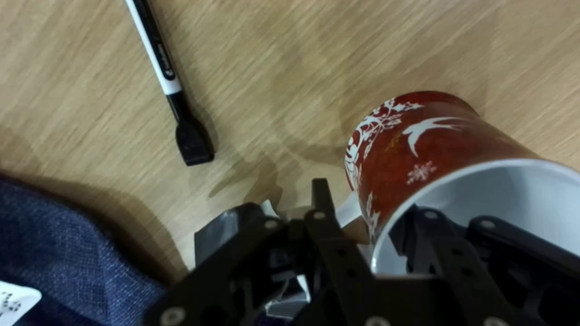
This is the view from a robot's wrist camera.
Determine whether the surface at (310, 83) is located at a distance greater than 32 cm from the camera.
No
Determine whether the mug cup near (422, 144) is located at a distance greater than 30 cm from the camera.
No
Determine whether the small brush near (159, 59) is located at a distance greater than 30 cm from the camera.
No
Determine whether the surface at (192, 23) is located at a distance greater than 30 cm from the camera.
No
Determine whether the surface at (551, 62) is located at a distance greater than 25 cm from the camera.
No
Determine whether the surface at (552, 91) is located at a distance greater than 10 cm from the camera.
Yes
